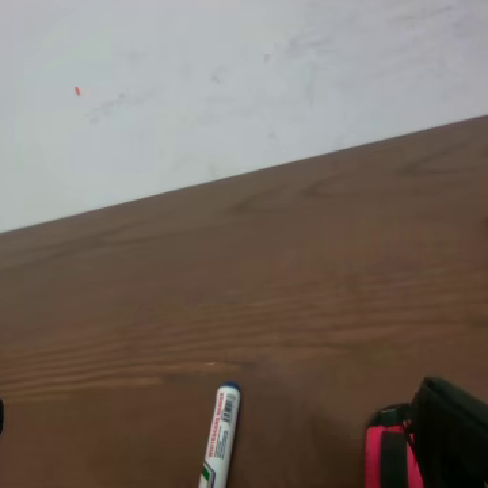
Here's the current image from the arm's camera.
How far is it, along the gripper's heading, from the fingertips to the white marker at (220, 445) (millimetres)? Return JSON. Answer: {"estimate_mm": 110}
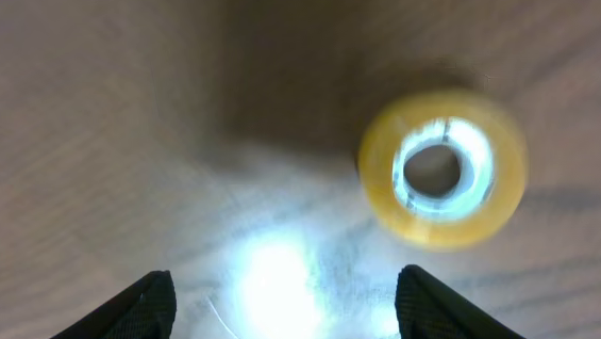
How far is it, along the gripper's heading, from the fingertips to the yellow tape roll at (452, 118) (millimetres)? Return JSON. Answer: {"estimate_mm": 49}
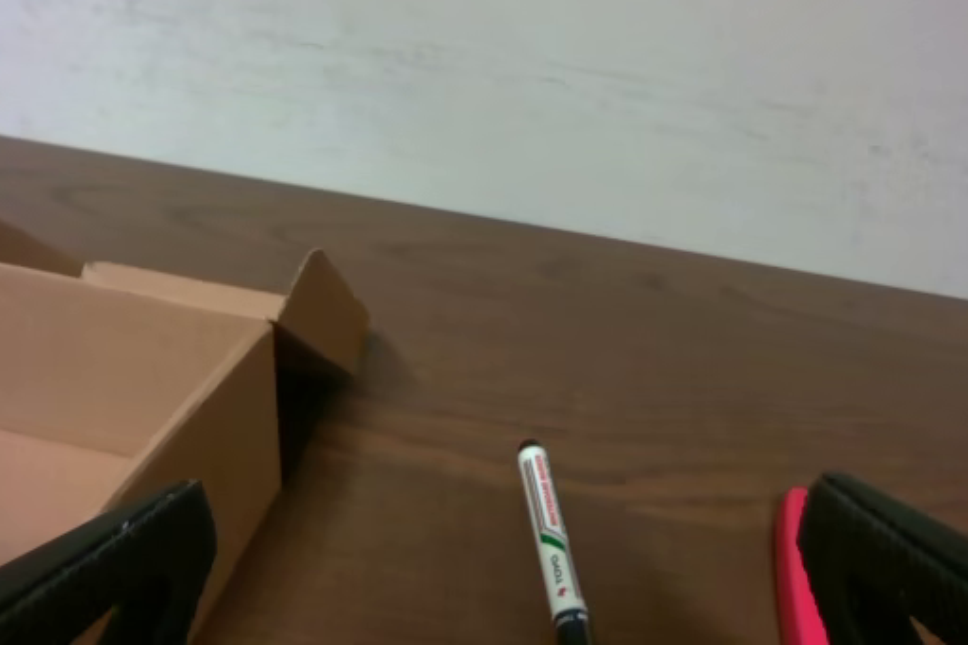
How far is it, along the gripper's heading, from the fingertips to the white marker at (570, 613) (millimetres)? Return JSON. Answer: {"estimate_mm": 104}
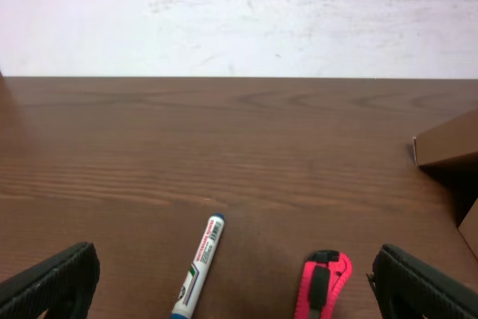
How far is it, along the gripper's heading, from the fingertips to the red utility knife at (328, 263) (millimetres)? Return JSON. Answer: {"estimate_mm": 111}
